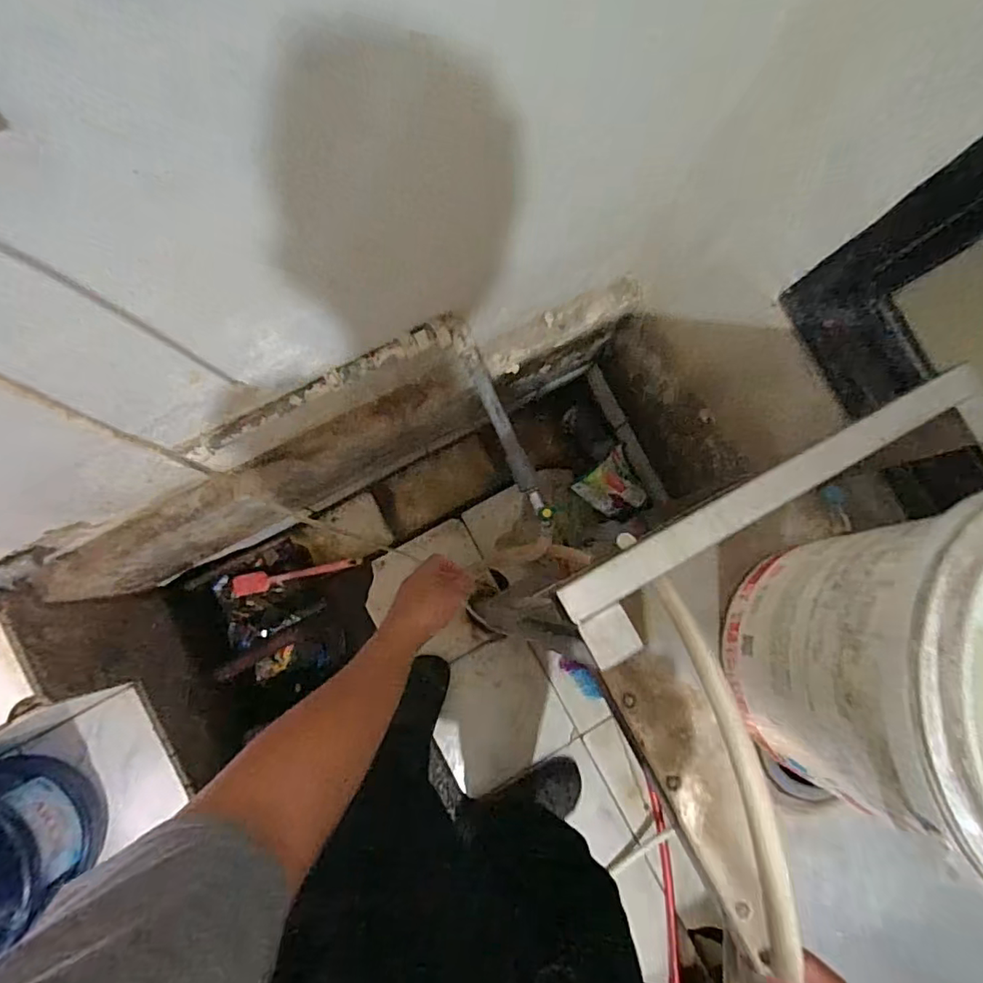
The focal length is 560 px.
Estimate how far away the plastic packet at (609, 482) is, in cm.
137.4
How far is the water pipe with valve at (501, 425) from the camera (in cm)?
76.5
